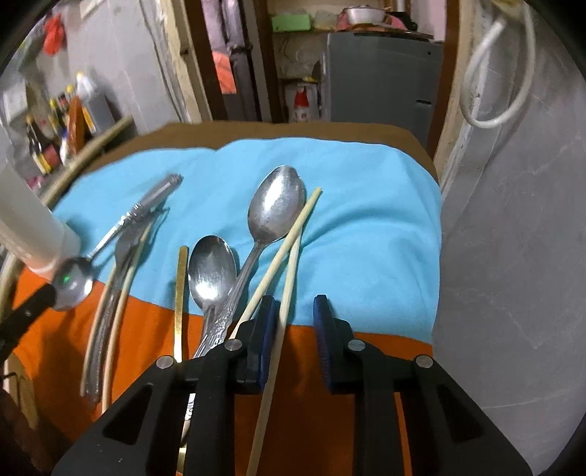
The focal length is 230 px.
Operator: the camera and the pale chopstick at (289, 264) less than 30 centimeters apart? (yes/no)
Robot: Yes.
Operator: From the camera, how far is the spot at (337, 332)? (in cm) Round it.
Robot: 9 centimeters.
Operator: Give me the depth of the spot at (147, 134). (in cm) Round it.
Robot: 26 centimeters.
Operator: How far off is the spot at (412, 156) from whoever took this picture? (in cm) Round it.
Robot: 17 centimeters.
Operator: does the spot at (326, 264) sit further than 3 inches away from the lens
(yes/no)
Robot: Yes.
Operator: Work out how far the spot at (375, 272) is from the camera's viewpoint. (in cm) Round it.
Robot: 12 centimeters.
